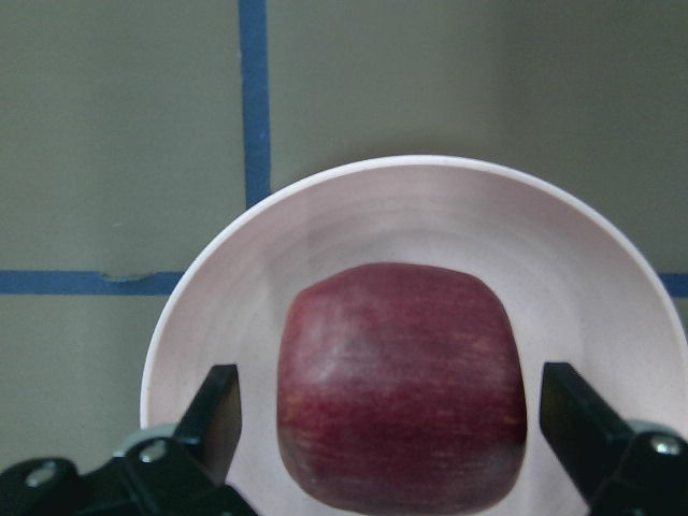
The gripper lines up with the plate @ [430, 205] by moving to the right.
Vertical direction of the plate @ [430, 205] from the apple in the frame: up
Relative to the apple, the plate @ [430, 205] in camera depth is farther.
